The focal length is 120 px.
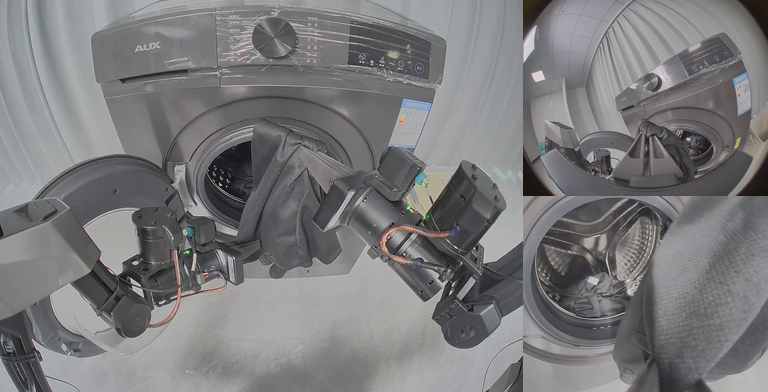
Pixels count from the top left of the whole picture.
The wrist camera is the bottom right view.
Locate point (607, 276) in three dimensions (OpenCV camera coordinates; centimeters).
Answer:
(-13.4, -5.9, 41.9)

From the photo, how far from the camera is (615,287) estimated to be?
416 mm

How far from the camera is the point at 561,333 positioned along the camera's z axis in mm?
205

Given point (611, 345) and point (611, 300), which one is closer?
point (611, 345)

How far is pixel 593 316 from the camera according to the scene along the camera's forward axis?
317 millimetres

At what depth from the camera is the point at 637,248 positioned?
0.501m

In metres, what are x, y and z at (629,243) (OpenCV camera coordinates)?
(-0.069, -0.204, 0.469)

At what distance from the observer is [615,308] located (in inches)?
14.19

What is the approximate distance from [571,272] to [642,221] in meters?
0.333

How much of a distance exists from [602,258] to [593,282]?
0.102 m

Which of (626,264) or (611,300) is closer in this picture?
(611,300)

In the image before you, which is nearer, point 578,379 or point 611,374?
point 578,379

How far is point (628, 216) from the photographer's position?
1.295ft

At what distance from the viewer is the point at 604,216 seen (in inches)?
14.03

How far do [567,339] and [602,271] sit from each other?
1.000 ft

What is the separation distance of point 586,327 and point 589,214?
339 millimetres

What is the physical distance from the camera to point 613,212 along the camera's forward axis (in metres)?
0.365

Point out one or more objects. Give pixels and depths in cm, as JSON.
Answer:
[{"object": "steel drum", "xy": [596, 246], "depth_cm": 40.4}]
